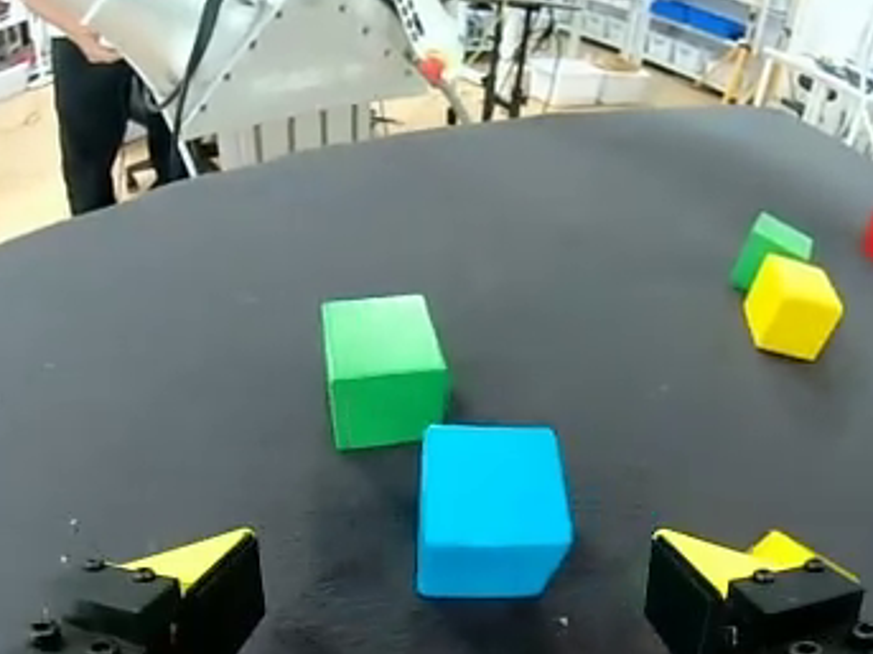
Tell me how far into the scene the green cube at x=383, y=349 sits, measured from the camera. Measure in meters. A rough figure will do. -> It's about 0.13 m away.
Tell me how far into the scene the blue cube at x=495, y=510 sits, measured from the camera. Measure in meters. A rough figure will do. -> It's about 0.10 m away.
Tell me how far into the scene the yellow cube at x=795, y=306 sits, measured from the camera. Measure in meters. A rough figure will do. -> It's about 0.18 m away.
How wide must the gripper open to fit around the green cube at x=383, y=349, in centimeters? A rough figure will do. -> Probably around 3 cm.
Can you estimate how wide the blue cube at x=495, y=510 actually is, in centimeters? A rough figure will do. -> It measures about 3 cm.
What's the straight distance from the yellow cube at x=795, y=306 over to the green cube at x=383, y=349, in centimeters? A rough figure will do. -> Straight line: 16 cm.
